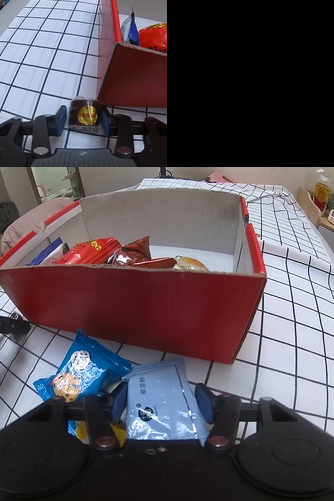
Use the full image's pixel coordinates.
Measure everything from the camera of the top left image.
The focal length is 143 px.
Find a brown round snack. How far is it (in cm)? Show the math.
Location: (85, 114)
Endpoints: (82, 130), (86, 98)
Span in the image = √((86 - 82)² + (130 - 98)²) = 32 px
True span ≈ 3.2 cm
Distance from the camera = focal length · true span / span in the image = 143 · 3.2 / 32 = 14.3 cm
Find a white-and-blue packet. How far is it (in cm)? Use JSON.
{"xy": [130, 31], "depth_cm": 13.8}
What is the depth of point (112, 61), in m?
0.10
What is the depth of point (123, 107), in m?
0.17
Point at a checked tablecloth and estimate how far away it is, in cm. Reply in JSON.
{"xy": [39, 47], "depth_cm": 22.1}
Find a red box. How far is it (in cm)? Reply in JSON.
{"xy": [161, 87], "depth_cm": 11.8}
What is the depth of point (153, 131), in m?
0.07
